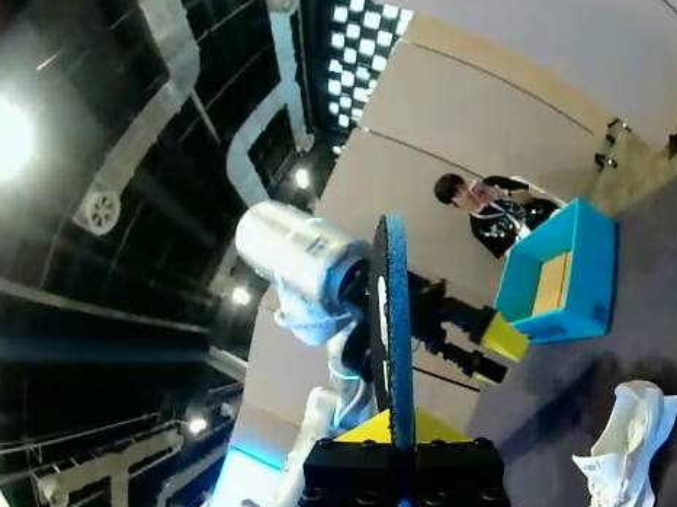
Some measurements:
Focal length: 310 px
- Checking: how far is the shoe at [625, 465] from my camera right now, in feet?
- around 0.6 ft
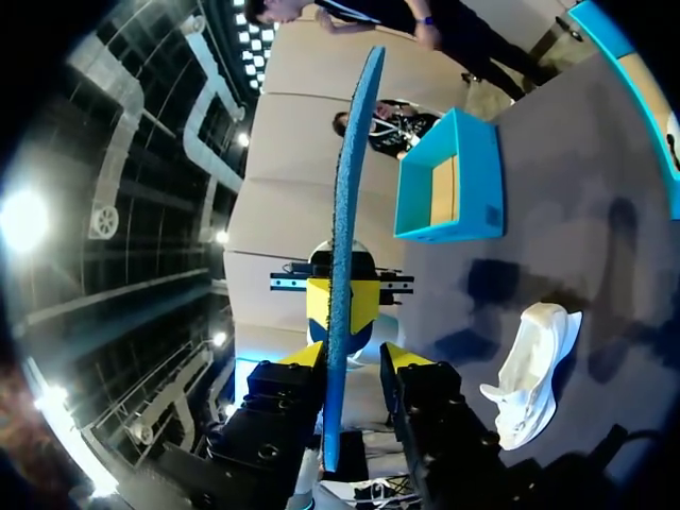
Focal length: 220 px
- Checking: how far is the spot at pixel [534, 185] from my camera right now, in feet?
- around 1.1 ft
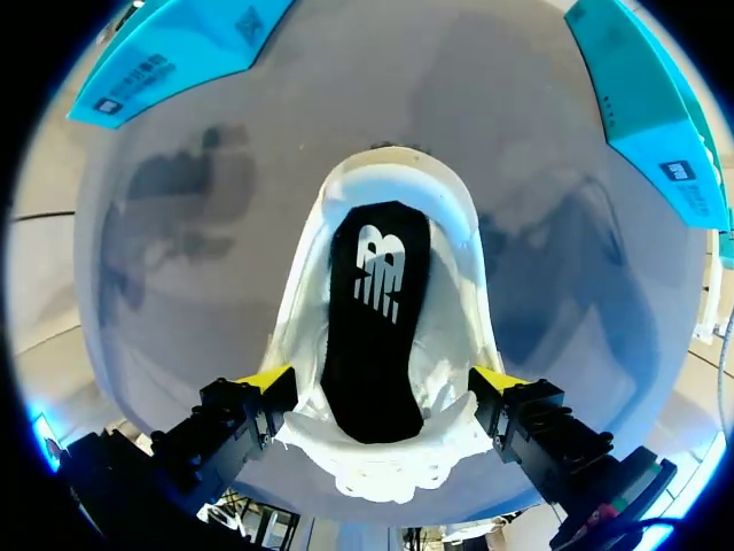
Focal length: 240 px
- Checking: how far is the spot at pixel [186, 229] from my camera right now, in feet?
- around 0.6 ft
